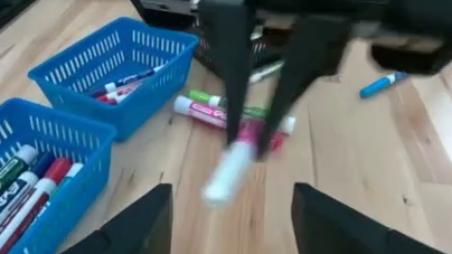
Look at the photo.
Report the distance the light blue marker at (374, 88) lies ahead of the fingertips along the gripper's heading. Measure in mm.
Around 323 mm
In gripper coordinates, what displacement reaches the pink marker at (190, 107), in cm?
Left 2.2 cm, down 4.5 cm, forward 27.4 cm
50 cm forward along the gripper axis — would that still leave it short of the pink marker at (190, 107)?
No
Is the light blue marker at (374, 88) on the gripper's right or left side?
Right
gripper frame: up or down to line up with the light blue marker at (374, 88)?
Down
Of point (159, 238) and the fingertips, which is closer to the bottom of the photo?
Point (159, 238)
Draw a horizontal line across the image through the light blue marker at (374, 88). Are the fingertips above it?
No
